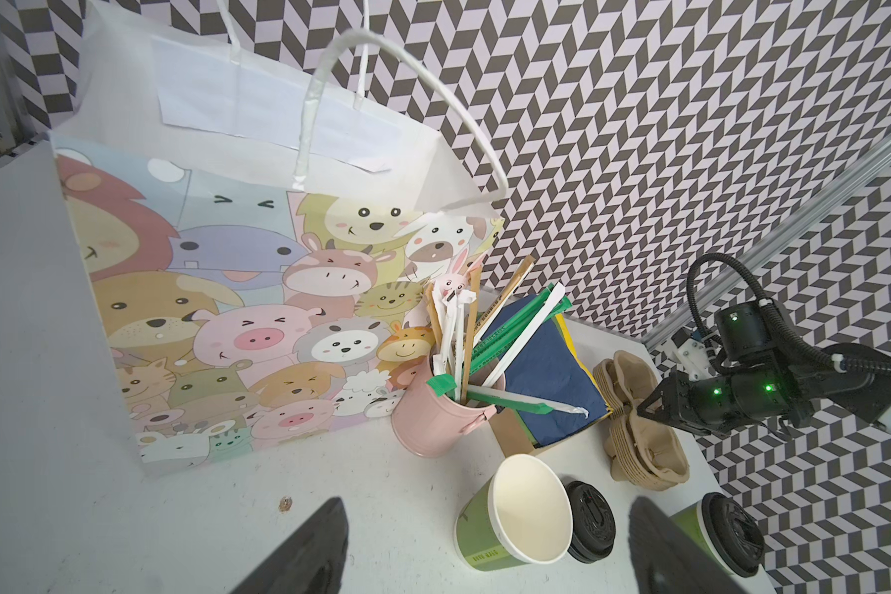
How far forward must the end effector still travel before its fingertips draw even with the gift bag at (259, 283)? about 10.6 cm
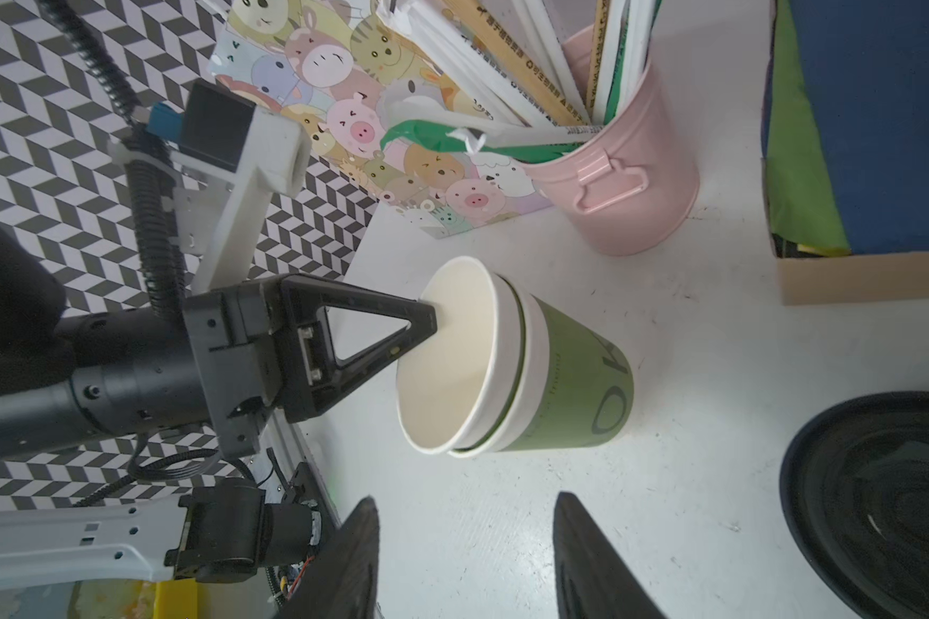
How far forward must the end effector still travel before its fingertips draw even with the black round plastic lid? about 5.2 cm
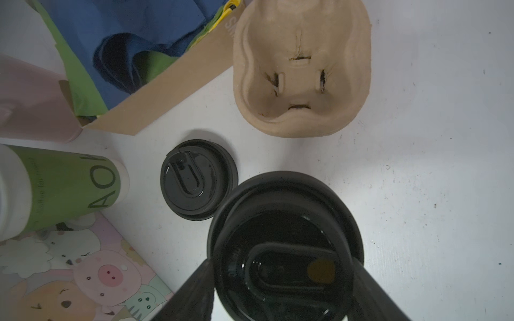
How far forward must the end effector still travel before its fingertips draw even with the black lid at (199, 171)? about 10.9 cm
